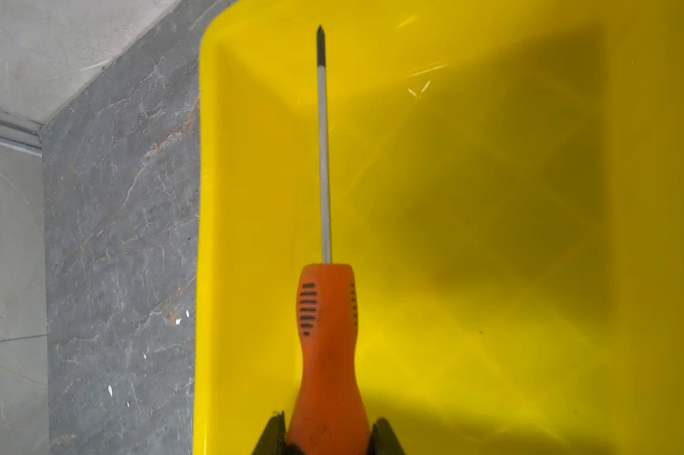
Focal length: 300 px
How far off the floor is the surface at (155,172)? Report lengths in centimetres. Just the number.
0.0

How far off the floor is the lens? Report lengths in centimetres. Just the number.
17.0

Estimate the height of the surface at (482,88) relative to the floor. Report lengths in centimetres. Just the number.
0.0

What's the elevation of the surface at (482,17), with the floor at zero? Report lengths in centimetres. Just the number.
2.3

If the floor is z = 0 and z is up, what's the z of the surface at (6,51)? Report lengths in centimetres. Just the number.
4.9

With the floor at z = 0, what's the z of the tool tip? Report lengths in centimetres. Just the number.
8.6

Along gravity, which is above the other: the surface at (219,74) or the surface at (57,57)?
surface at (219,74)

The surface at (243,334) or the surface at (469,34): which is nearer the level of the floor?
surface at (469,34)

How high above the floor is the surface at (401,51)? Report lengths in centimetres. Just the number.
1.9

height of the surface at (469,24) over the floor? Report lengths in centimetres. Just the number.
2.1

